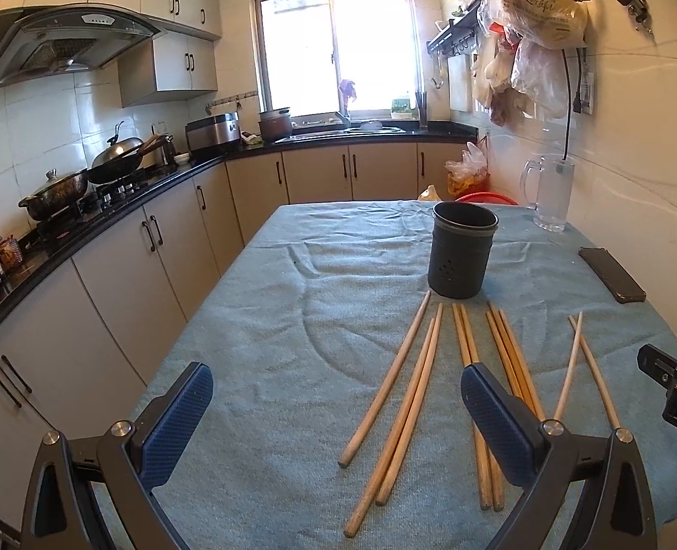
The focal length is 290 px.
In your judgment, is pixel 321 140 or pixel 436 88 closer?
pixel 321 140

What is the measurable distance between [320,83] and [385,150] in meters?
0.906

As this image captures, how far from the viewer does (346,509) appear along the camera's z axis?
0.153 meters

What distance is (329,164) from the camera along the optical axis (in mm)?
1513

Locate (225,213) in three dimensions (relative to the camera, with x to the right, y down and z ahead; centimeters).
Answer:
(-65.4, -35.8, 158.7)

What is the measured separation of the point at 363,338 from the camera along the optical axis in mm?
301

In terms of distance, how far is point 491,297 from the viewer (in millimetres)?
340

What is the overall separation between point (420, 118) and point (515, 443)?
2.047 meters

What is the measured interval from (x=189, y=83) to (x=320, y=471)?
205.6 cm

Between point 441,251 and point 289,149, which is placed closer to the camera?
point 441,251

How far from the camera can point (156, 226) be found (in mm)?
990

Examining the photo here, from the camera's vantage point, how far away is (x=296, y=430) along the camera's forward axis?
0.213 meters

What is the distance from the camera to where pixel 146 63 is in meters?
1.018

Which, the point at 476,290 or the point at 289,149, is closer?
the point at 476,290

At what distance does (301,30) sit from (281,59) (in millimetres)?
282

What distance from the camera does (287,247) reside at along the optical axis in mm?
495

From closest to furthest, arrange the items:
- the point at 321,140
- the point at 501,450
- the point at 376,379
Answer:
the point at 501,450 < the point at 376,379 < the point at 321,140

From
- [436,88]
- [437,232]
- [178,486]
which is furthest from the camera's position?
[436,88]

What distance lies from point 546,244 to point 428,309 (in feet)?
1.062

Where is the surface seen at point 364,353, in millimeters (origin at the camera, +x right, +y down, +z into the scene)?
(26, 78, 284)

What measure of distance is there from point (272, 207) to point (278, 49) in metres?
1.278

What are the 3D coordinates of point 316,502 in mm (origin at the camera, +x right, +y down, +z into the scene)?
(-15, 157, 158)

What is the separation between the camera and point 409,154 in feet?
4.711
